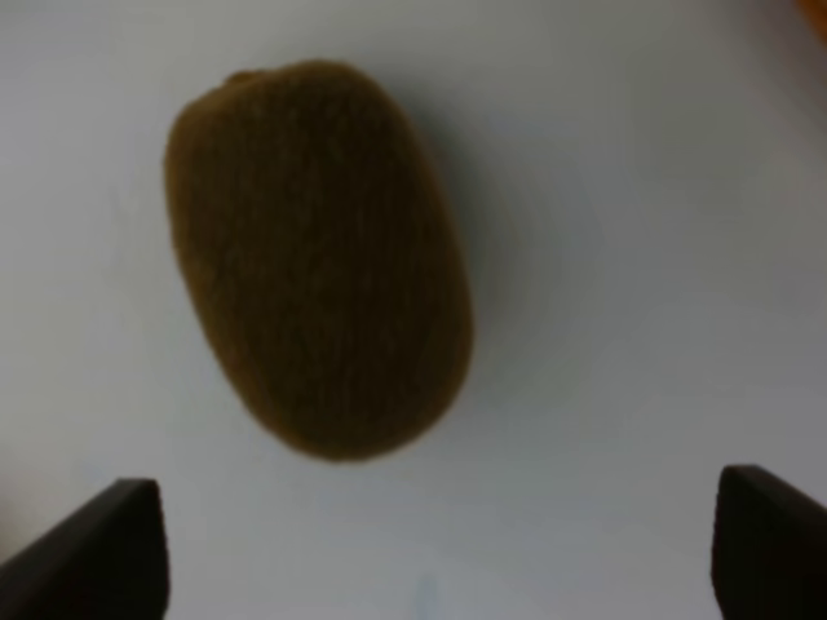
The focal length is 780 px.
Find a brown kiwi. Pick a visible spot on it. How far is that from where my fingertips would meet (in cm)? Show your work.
Where the fingertips would meet: at (441, 515), depth ≈ 12.0 cm
Brown kiwi: at (319, 258), depth ≈ 13.8 cm
Ahead = object depth - fingertip depth = 13.8 - 12.0 = 1.8 cm
Right of the fingertips ≈ -2.1 cm
Down from the fingertips ≈ -4.1 cm
Straight-line distance = √(ahead² + right² + down²) = √(1.8² + (-2.1)² + (-4.1)²) = 4.9 cm
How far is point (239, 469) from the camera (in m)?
0.191
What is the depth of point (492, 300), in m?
0.186
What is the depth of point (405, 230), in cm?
14.0
